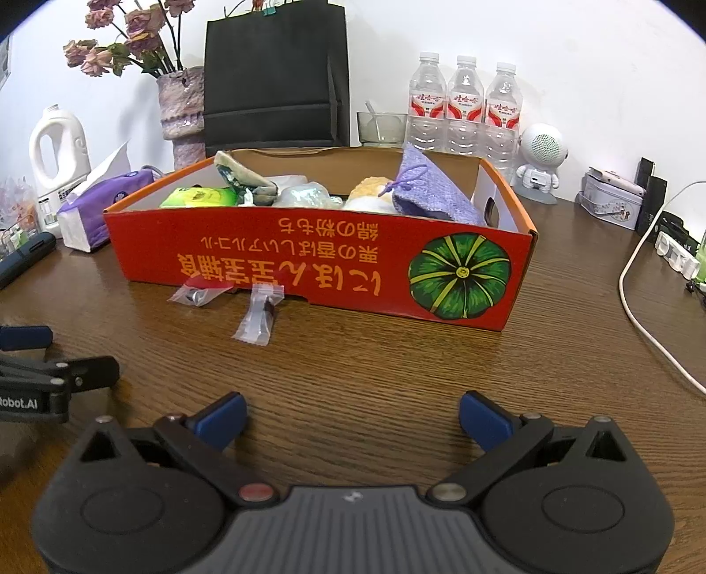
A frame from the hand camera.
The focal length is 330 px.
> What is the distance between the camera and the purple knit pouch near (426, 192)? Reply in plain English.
From the lens, the purple knit pouch near (426, 192) is about 20.4 centimeters away.
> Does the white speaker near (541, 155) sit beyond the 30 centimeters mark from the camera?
Yep
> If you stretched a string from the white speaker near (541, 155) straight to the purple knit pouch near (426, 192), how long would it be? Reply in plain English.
As the crow flies, the white speaker near (541, 155) to the purple knit pouch near (426, 192) is 37.5 centimeters.
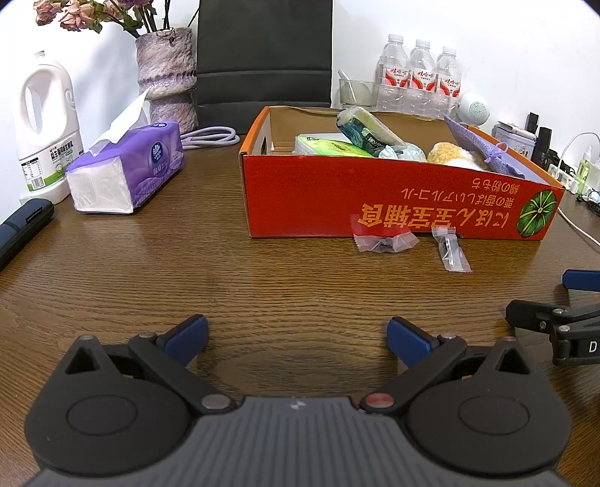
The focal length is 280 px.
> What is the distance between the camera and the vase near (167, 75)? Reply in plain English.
From the lens, the vase near (167, 75) is about 42.7 centimeters away.
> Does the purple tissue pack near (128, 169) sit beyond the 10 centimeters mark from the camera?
Yep
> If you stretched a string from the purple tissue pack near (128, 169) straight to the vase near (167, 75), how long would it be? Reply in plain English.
As the crow flies, the purple tissue pack near (128, 169) to the vase near (167, 75) is 33.6 centimeters.
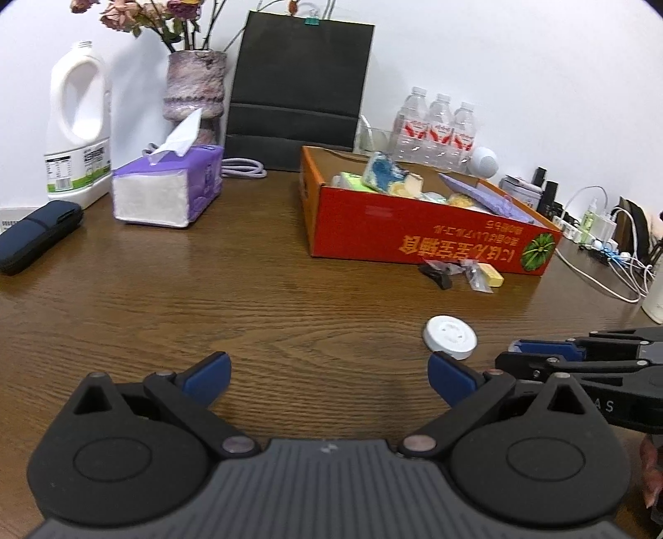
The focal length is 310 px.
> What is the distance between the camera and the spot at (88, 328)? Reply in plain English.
From the lens, the spot at (88, 328) is about 16.9 centimeters away.
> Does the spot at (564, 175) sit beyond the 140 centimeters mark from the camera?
Nope
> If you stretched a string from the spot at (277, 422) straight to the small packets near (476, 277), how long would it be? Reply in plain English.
As the crow flies, the spot at (277, 422) to the small packets near (476, 277) is 25.2 centimeters.
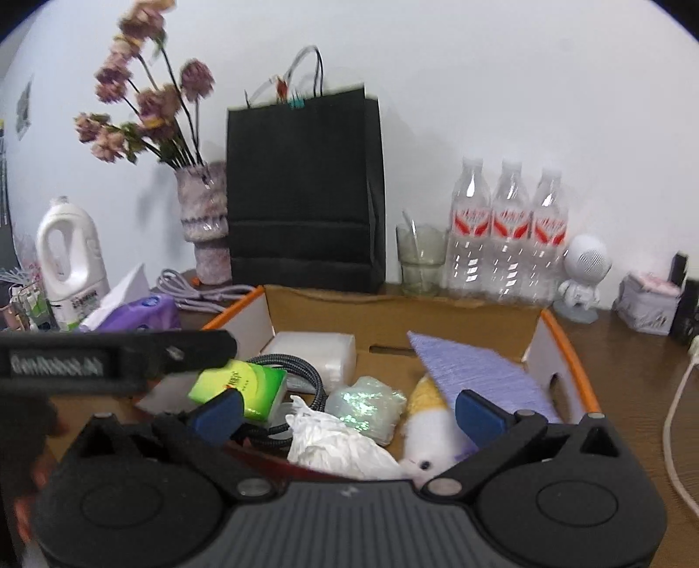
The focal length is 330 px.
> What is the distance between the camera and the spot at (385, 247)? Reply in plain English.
From the lens, the spot at (385, 247) is about 55.7 centimeters away.
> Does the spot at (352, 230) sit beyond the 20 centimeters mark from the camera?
Yep
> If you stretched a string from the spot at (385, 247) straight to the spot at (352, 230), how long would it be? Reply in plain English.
As the crow flies, the spot at (385, 247) to the spot at (352, 230) is 11.2 centimeters.
